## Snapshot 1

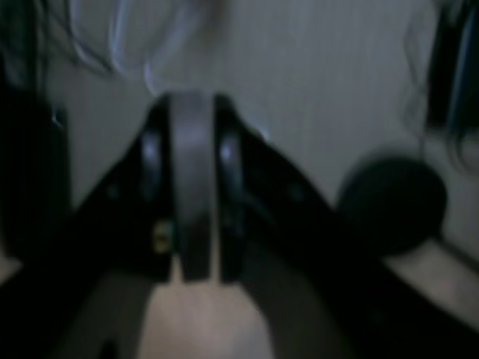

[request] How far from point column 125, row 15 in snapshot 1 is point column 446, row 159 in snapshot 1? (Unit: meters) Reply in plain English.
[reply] Roughly 0.302 m in a straight line.
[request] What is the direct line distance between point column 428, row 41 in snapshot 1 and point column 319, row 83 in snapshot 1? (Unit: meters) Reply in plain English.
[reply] I'd say 0.098 m.
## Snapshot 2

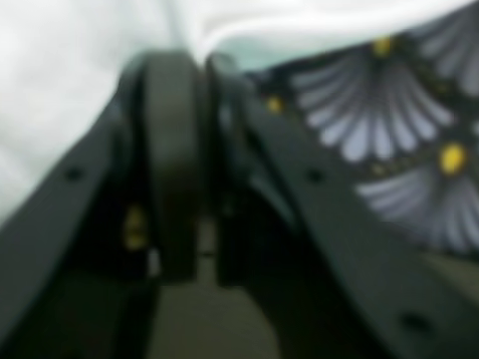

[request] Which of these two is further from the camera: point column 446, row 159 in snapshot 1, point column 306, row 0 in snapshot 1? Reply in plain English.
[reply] I'd go with point column 446, row 159 in snapshot 1.
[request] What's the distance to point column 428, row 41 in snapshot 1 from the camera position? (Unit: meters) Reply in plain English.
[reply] Estimated at 0.377 m.
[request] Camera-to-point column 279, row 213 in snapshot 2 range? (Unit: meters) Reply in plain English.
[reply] It's about 0.081 m away.
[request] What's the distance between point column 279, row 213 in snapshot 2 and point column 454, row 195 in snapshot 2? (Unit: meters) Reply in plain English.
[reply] Just about 0.052 m.
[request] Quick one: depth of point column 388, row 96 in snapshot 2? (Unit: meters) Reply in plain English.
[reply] Estimated at 0.115 m.
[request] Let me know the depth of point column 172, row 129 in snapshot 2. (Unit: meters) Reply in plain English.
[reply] Looks like 0.091 m.
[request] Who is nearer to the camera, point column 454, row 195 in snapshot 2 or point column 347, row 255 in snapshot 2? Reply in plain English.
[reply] The nearer one is point column 347, row 255 in snapshot 2.
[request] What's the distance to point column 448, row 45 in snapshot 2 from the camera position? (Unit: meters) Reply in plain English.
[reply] About 0.113 m.
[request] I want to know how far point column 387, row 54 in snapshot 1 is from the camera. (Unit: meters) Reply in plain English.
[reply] Looks like 0.375 m.
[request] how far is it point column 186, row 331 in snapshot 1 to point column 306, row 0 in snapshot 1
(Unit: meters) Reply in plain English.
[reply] About 0.305 m apart.
